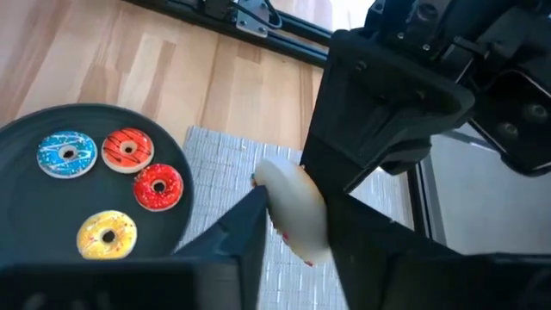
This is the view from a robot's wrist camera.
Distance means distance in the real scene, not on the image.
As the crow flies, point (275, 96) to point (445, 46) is 13.1 inches.
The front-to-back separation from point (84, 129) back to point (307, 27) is 7.4 inches.
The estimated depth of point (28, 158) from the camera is 10.6 inches.
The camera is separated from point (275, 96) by 16.9 inches.
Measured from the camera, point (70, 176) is 10.7 inches away.
